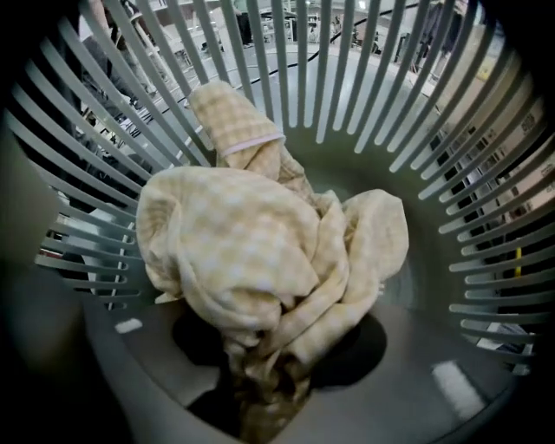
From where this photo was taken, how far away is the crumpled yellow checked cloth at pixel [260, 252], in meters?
Its depth is about 0.059 m.
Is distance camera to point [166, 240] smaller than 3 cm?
No.
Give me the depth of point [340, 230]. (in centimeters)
Its depth is about 7.3 cm.
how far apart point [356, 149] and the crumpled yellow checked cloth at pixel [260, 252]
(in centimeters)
Straight line: 11.4 cm.
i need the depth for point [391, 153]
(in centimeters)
Somewhere near 8.0 cm.
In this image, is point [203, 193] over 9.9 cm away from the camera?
No.
